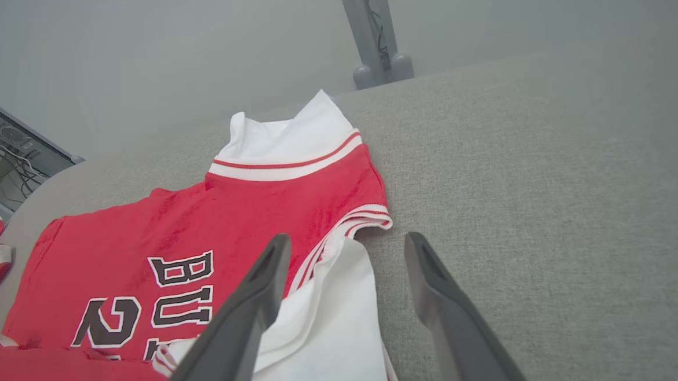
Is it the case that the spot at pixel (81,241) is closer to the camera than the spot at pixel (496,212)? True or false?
False
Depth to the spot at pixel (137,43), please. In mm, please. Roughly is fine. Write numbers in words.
Five hundred ninety-six millimetres
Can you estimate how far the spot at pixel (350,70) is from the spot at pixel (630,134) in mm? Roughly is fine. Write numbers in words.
Four hundred ninety-six millimetres
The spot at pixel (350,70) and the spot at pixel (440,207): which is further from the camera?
The spot at pixel (350,70)
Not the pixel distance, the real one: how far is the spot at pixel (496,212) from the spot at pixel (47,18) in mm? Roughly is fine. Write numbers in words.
Eight hundred fifty-three millimetres
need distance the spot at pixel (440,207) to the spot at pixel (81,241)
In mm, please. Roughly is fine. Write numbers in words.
Three hundred seventy-five millimetres
